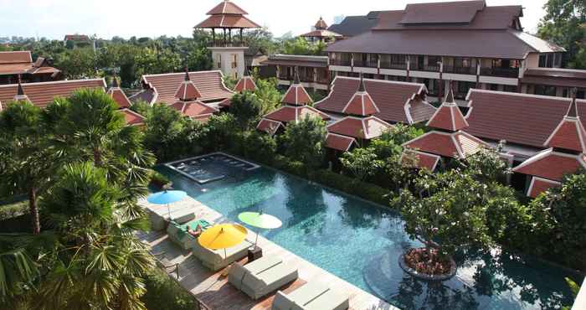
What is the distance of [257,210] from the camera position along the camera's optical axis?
1922cm

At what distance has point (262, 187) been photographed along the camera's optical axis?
22031mm

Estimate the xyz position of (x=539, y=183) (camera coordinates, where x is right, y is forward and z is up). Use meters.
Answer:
(9.39, 16.52, -1.07)

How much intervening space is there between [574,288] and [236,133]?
20.7 meters

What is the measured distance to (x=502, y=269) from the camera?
14438 millimetres

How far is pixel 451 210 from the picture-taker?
13203 millimetres

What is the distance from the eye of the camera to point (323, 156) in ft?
73.6

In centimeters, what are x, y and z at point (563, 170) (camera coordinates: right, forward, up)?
(1014, 1625, -58)

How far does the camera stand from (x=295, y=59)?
153 ft

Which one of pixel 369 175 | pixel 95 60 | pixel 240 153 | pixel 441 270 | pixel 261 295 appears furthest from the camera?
pixel 95 60

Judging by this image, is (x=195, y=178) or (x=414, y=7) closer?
(x=195, y=178)

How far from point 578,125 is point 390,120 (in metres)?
11.4

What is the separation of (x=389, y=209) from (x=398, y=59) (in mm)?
25354

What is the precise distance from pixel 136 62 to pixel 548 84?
4286cm

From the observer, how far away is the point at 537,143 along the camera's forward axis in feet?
67.2

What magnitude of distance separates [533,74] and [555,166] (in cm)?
1857

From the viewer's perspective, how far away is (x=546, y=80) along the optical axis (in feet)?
102

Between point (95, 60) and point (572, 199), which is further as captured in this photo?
point (95, 60)

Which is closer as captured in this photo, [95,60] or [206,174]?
[206,174]

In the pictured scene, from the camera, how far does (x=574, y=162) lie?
16.3 metres

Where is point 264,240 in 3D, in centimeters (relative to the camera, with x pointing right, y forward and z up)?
(-101, 1556, -305)

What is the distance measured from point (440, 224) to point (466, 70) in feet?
83.2

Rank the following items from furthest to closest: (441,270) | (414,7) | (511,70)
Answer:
(414,7)
(511,70)
(441,270)
